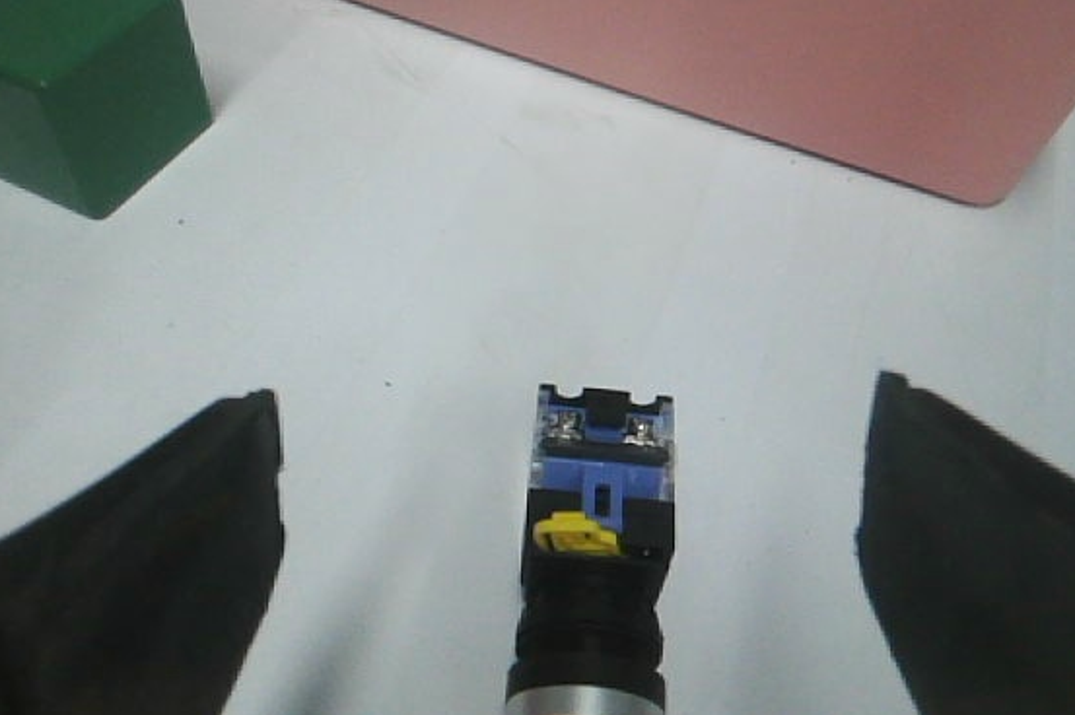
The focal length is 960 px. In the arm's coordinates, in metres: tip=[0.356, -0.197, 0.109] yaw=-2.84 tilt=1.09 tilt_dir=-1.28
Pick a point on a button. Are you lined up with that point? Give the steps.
Button: at (593, 570)
Where the gripper would land if lowered vertically: (547, 691)
Gap right in the image ≈ 0.008 m
Gap up in the image ≈ 0.020 m
Image right, in the arm's axes = (cos(yaw), sin(yaw)) = (cos(-2.84), sin(-2.84)) = (-0.955, -0.297)
Image up, in the arm's axes = (-sin(yaw), cos(yaw)) = (0.297, -0.955)
Move = gap right × image right + gap up × image up = 0.008 × (-0.955, -0.297) + 0.020 × (0.297, -0.955) = (-0.002, -0.021) m
Goal = tip + move = (0.356, -0.197) + (-0.002, -0.021) = (0.354, -0.218) m
Distance to move = √((-0.002)² + (-0.021)²) = 0.021 m
Lined up (within 0.02 m)? 0.021 ≥ 0.02, so no
